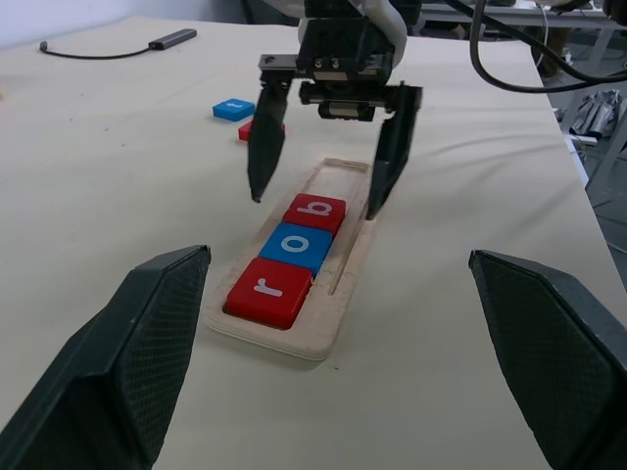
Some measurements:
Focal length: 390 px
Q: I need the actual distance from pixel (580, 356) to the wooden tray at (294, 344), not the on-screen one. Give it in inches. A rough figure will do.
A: 5 in
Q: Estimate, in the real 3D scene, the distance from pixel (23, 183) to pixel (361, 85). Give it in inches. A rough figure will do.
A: 11 in
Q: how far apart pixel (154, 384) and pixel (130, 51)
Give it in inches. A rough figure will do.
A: 28 in
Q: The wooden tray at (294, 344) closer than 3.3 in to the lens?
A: no
